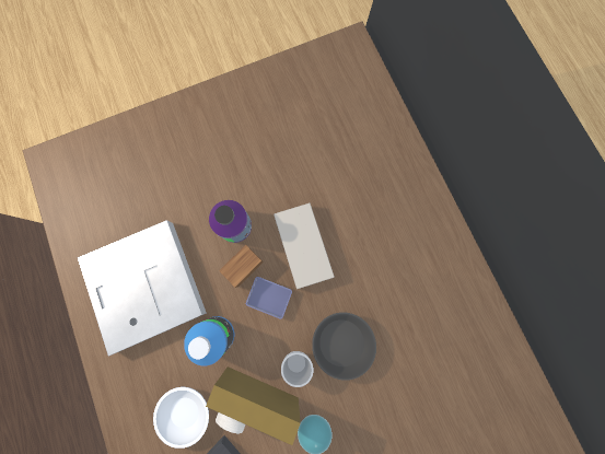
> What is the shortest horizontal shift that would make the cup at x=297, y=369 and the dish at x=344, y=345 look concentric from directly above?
around 88 mm
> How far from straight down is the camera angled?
around 8 deg
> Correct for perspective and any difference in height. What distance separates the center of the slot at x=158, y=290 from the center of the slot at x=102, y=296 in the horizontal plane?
around 99 mm
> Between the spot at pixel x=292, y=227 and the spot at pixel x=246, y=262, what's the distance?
around 104 mm
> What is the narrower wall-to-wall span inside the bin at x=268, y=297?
around 50 mm
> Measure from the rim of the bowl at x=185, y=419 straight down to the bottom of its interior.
around 23 mm
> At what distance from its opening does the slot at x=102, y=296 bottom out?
around 6 mm
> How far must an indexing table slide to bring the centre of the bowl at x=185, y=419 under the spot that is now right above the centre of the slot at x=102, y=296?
around 246 mm
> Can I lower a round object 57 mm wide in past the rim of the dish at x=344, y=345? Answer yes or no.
yes
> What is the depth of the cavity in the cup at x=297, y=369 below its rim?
around 57 mm
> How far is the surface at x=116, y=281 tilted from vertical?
around 90 deg
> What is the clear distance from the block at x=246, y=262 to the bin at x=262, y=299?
around 12 mm
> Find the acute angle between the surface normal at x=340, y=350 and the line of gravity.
around 0 deg
